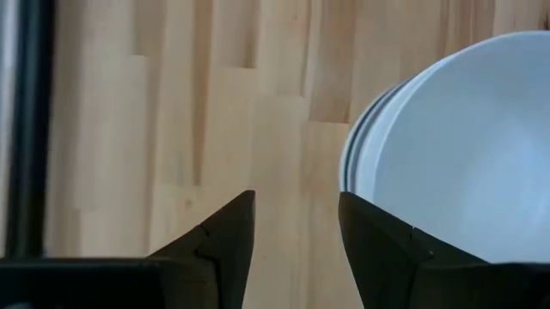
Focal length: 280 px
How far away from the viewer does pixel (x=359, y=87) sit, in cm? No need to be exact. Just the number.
26
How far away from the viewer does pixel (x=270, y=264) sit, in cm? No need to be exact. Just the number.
26
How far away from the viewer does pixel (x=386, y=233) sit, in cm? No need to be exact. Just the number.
7
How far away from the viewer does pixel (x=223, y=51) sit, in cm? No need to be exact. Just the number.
26
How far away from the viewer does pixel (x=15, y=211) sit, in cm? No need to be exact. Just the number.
24
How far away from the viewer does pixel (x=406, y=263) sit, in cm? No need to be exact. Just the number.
6
